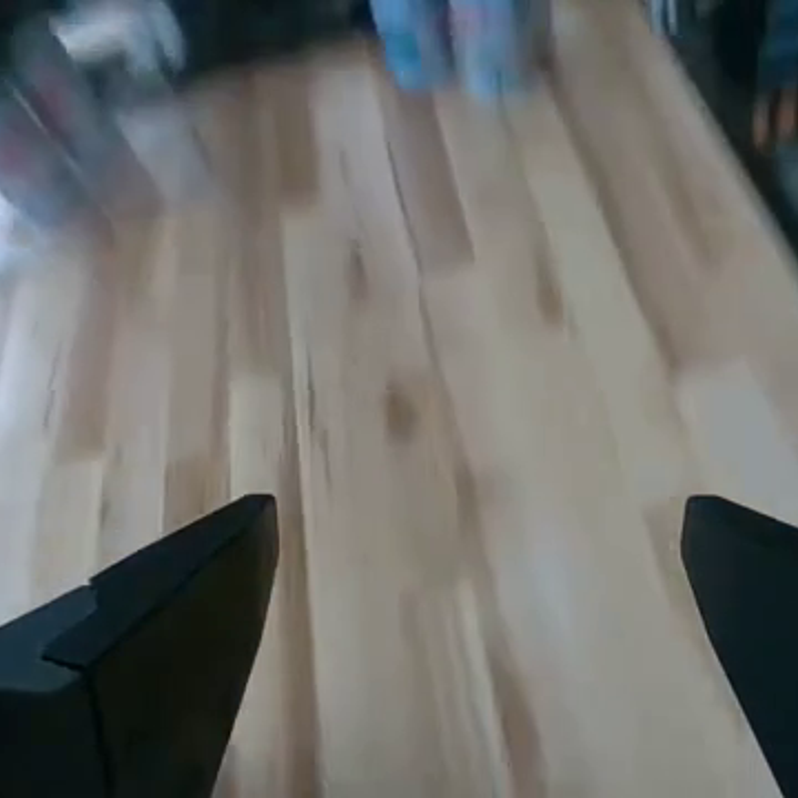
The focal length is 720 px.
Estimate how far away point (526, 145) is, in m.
0.532
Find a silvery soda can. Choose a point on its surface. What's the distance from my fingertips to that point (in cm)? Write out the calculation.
Where the fingertips would meet: at (492, 531), depth ≈ 11.0 cm
Silvery soda can: at (497, 43), depth ≈ 52.3 cm
Forward = object depth − fingertip depth = 52.3 − 11.0 = 41.3 cm
Right of the fingertips ≈ 4.2 cm
Down from the fingertips ≈ -28.4 cm
Straight-line distance = √(forward² + right² + down²) = √(41.3² + 4.2² + (-28.4)²) = 50.3 cm
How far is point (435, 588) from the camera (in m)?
0.377
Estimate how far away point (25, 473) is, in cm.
47.2
